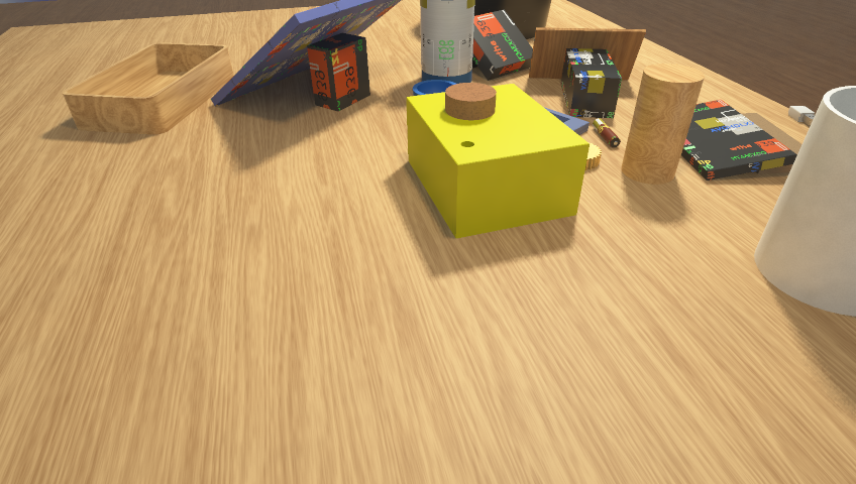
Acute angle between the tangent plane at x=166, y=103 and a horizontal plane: 90 deg
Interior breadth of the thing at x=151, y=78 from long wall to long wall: 9 cm
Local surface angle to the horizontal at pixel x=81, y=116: 90 deg
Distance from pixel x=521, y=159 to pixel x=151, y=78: 51 cm
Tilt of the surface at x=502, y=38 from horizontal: 34 deg
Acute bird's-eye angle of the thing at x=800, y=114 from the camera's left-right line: 89 deg
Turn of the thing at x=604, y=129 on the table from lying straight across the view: 83 deg
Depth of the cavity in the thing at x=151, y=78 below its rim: 3 cm
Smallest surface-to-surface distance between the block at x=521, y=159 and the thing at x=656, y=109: 7 cm
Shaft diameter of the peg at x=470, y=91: 4 cm
